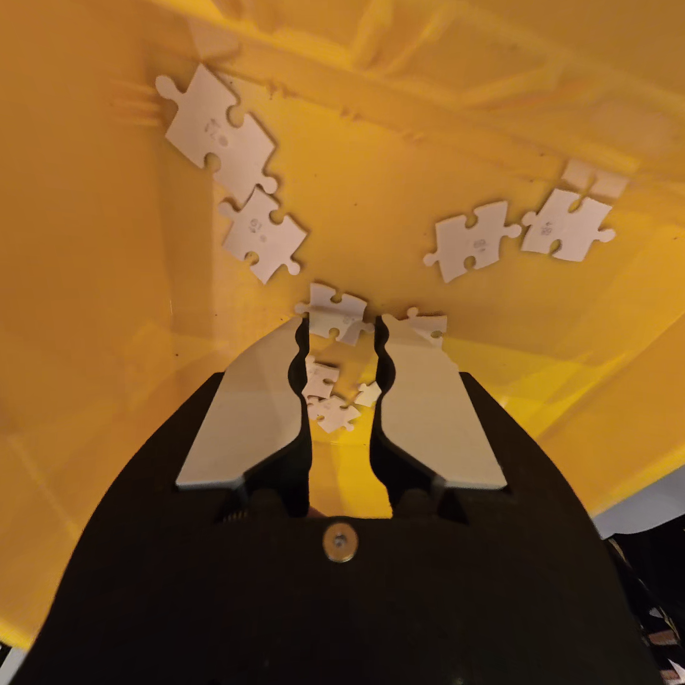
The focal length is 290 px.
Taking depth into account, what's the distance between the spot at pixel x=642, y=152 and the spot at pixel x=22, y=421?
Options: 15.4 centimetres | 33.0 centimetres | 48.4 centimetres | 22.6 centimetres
15.4 centimetres
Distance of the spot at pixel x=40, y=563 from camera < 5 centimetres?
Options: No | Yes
No
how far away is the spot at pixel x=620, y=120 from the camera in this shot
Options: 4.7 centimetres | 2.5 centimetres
4.7 centimetres
